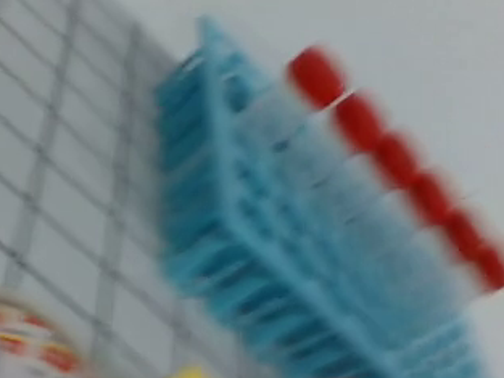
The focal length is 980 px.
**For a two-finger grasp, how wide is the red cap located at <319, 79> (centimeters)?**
Around 2.8cm, I'd say.

